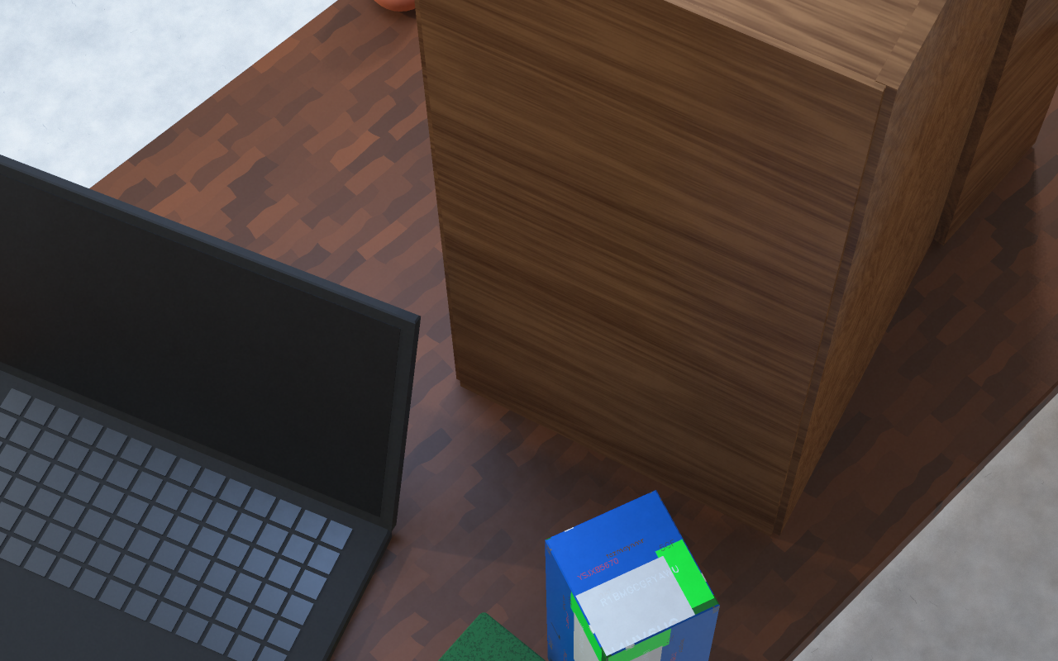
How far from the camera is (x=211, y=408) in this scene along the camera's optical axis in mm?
1258

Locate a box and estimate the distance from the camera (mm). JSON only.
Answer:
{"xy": [627, 590], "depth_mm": 1036}

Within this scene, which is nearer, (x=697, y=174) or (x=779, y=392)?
(x=697, y=174)

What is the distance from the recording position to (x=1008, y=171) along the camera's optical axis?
1.396 m

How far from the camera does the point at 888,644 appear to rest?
6.730 feet

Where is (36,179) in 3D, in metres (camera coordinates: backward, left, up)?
(-1.189, 0.307, 0.094)

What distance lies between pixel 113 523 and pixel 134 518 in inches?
0.55

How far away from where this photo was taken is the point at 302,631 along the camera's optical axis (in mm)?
1231

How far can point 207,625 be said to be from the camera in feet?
4.048

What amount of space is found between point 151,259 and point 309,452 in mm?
164

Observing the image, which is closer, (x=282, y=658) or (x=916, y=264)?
(x=282, y=658)

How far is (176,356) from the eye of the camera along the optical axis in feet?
4.067

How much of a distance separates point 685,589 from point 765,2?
345 mm

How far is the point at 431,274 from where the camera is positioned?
1.369m

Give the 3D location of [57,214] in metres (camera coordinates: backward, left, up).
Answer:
(-1.201, 0.297, 0.073)

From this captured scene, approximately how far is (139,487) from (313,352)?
0.603 feet

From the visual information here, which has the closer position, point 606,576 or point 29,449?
point 606,576

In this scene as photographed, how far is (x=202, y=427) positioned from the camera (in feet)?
4.180
